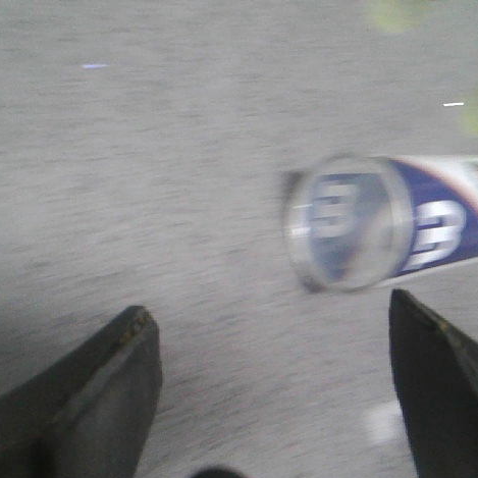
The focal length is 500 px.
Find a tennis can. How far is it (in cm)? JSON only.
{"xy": [399, 233], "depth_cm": 24.5}
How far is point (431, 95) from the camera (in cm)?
44.0
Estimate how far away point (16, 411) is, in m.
0.07
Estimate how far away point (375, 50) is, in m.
0.41
